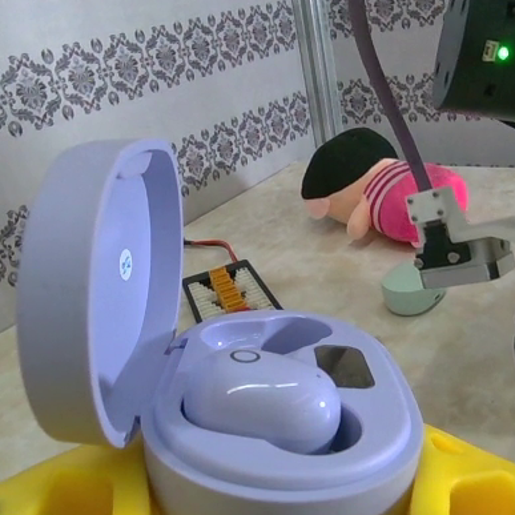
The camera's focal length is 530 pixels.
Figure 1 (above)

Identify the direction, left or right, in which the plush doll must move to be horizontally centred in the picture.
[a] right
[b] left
[b]
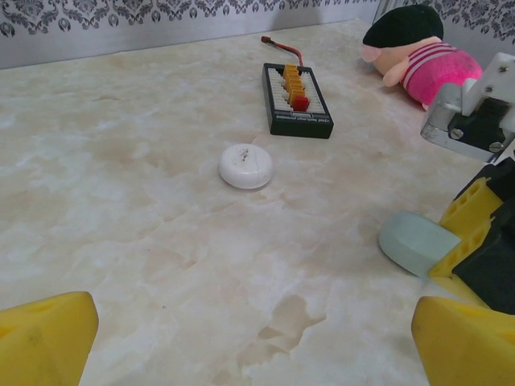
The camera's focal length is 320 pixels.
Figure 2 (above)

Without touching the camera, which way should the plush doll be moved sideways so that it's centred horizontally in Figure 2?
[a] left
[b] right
[a]
